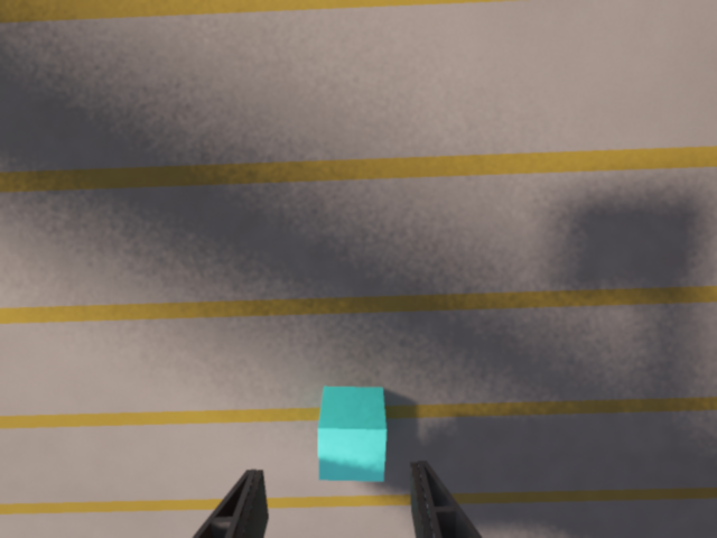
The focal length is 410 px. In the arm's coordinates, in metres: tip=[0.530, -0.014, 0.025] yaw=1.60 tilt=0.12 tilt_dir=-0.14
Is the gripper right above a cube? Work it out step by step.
Cube: at (352, 434)
Going straight down, the gripper lands at: (340, 459)
Gap right in the image: about 0.005 m
Gap up in the image: about 0.010 m
Image right, in the arm's axes = (cos(yaw), sin(yaw)) = (cos(1.60), sin(1.60)) = (-0.029, 1.000)
Image up, in the arm's axes = (-sin(yaw), cos(yaw)) = (-1.000, -0.029)
Move = gap right * image right + gap up * image up = 0.005 * (-0.029, 1.000) + 0.010 * (-1.000, -0.029) = (-0.010, 0.005) m
New position = tip + move = (0.530, -0.014) + (-0.010, 0.005) = (0.520, -0.009) m
Distance to move = sqrt((-0.010)^2 + 0.005^2) = 0.011 m
Lined up (within 0.02 m)? 0.011 < 0.02, so yes
